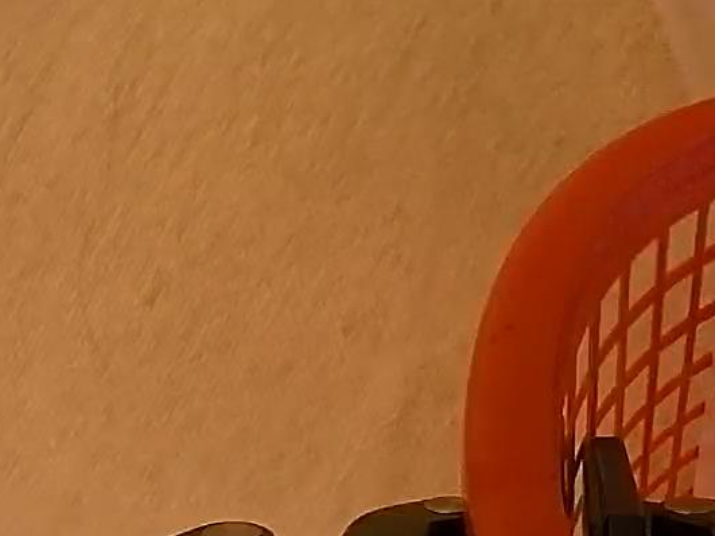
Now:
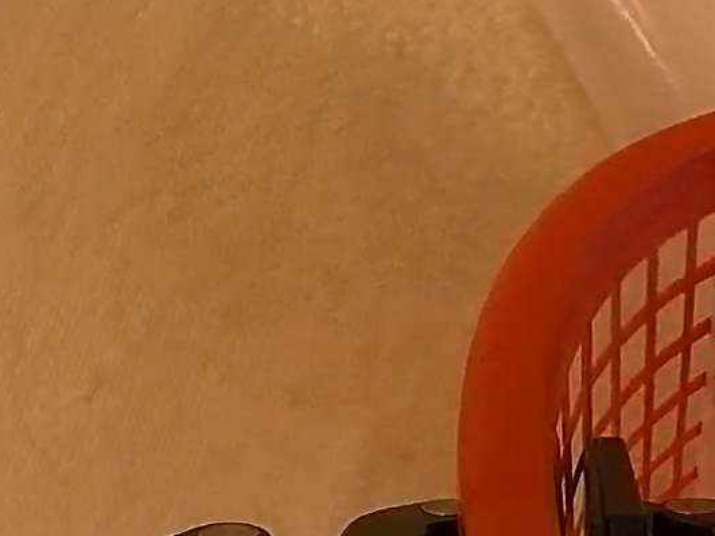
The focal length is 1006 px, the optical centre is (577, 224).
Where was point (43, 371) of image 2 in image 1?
[109, 270]
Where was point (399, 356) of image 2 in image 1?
[456, 300]
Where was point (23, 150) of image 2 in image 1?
[116, 59]
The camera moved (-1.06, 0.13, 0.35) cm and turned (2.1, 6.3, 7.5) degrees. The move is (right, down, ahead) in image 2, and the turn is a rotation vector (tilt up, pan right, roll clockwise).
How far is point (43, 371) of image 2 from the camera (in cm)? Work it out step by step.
Same point in image 1: (109, 270)
Lens distortion: too large to triangulate
Depth ≈ 19.7 cm
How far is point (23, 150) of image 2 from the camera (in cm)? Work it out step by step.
Same point in image 1: (116, 59)
Lens distortion: too large to triangulate
Depth ≈ 20.2 cm
